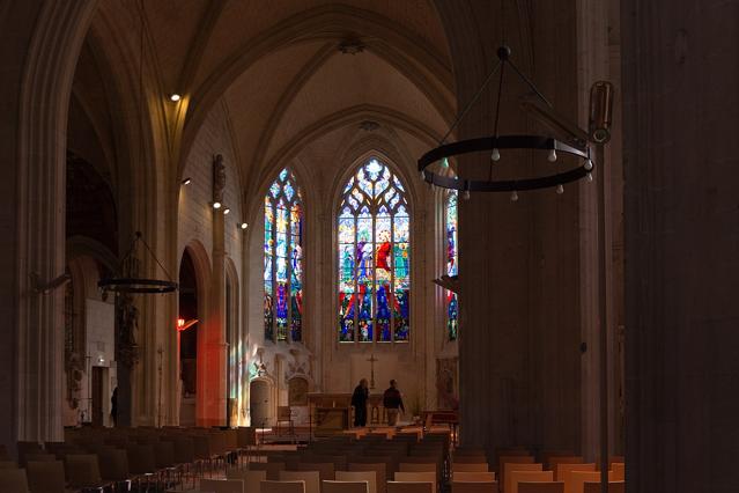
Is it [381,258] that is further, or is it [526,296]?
[381,258]

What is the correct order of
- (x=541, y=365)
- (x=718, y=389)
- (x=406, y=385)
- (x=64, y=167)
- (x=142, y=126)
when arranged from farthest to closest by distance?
(x=406, y=385) → (x=142, y=126) → (x=64, y=167) → (x=541, y=365) → (x=718, y=389)

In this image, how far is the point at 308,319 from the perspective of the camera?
129ft

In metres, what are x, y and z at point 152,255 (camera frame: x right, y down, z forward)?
(-5.54, 0.22, 26.14)

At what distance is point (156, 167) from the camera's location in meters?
26.4

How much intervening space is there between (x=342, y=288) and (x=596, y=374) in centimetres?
2665

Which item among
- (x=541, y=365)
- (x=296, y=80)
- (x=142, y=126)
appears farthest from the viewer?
(x=296, y=80)

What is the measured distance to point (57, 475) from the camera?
10.8m

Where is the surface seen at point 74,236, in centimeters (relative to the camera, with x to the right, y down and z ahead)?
(-859, -29, 2988)

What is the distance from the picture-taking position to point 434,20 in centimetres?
2653

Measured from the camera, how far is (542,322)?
15617mm

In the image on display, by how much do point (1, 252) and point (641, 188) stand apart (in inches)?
563

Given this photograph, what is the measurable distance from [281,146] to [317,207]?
517cm

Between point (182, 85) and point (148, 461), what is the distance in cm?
1513

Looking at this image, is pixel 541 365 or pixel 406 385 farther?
pixel 406 385

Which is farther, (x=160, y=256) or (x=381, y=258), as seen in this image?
(x=381, y=258)

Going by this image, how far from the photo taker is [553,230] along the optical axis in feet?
49.3

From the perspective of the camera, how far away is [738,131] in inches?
184

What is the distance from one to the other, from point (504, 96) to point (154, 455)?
826 centimetres

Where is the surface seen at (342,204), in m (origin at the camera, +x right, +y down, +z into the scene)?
(-1.05, -1.66, 40.44)

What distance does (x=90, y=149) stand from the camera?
2734 cm

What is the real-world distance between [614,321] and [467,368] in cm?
314

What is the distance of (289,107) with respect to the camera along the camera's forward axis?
34.0 m
